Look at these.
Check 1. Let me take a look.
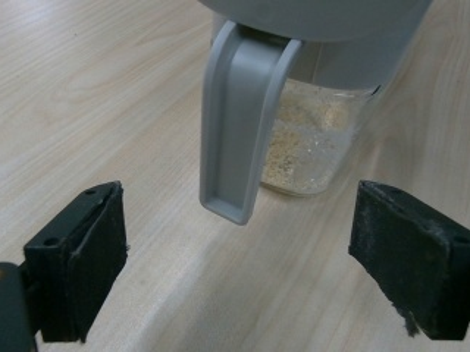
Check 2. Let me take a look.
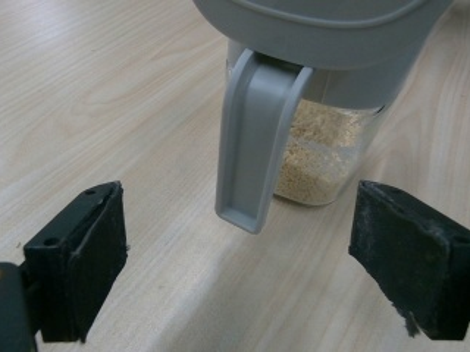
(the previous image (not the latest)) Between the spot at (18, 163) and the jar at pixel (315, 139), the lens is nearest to the jar at pixel (315, 139).
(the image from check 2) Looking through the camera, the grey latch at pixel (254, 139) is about 110mm away.
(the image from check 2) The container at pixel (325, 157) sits 147mm from the camera.
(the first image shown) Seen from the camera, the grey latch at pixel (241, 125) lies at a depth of 100mm.
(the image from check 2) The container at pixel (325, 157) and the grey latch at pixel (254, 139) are 50mm apart.
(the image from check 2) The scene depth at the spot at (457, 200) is 185mm.
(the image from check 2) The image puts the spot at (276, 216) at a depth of 171mm.
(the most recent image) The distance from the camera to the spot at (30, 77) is 237mm.
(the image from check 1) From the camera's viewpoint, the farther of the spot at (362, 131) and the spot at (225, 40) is the spot at (362, 131).
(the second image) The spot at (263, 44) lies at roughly 96mm from the camera.
